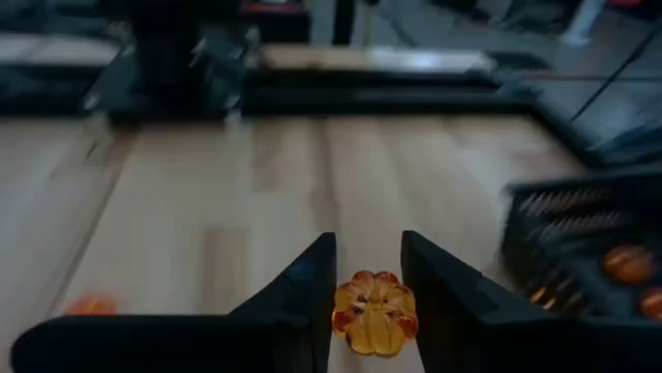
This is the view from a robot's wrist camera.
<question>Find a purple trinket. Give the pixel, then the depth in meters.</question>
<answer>I can't tell, because I don't see any purple trinket.</answer>
